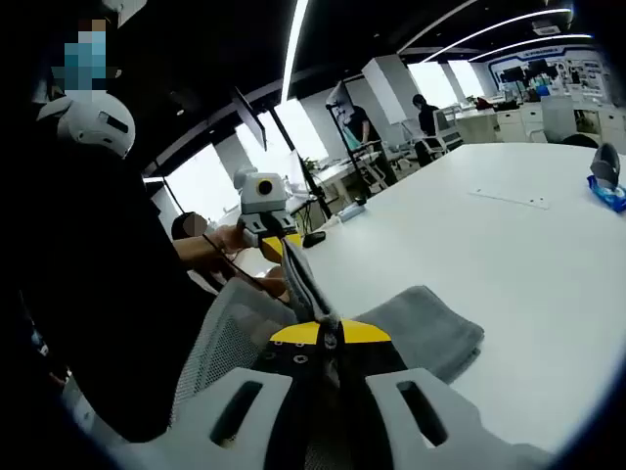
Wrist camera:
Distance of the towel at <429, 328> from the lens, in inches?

around 10.2 in

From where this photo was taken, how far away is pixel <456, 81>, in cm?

around 392.1 cm

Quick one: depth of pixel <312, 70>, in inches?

around 135.5 in

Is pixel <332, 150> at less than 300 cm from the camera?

no

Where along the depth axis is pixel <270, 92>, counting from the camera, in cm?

around 358.1 cm

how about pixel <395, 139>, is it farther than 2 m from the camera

yes

